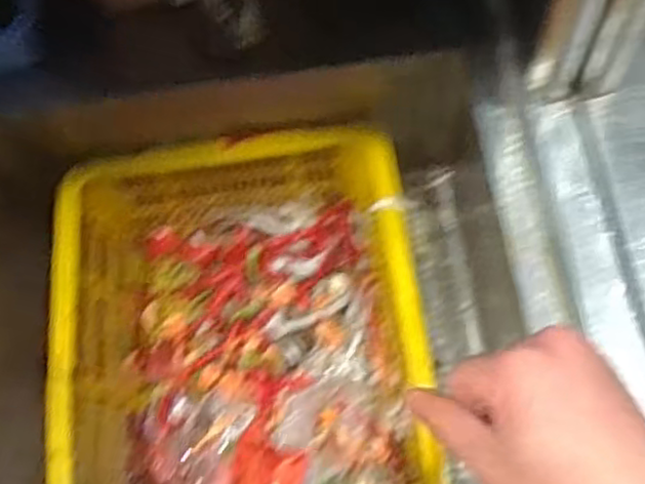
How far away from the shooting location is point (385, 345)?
2.574 ft

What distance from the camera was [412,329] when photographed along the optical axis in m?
0.725

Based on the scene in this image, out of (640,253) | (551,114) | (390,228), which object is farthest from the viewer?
(390,228)

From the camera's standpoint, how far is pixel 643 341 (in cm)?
57.7

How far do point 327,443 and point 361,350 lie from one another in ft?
0.354

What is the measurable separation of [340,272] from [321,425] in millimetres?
178

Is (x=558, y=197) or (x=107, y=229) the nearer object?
(x=558, y=197)

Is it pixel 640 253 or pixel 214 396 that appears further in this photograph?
pixel 214 396

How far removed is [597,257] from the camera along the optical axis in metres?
0.607

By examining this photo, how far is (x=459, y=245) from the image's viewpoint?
0.874 m

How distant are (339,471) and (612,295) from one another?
0.336 m

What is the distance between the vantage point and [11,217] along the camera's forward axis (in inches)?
29.25

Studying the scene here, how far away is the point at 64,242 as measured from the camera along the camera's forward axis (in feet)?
2.525

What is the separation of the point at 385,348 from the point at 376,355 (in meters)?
0.016

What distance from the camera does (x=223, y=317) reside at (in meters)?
0.848

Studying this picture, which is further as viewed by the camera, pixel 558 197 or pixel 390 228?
pixel 390 228

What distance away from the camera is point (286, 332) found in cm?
81.5

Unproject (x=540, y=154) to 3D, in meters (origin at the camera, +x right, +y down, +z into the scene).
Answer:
(0.198, -0.079, 0.649)

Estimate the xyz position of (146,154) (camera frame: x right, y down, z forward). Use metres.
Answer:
(-0.197, -0.098, 0.828)

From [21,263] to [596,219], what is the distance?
1.865 feet

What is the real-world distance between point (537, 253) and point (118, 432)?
1.661ft

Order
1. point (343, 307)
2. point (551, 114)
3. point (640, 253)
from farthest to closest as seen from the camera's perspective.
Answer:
point (343, 307) → point (551, 114) → point (640, 253)

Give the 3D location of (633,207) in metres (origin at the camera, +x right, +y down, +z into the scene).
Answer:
(0.269, -0.030, 0.617)
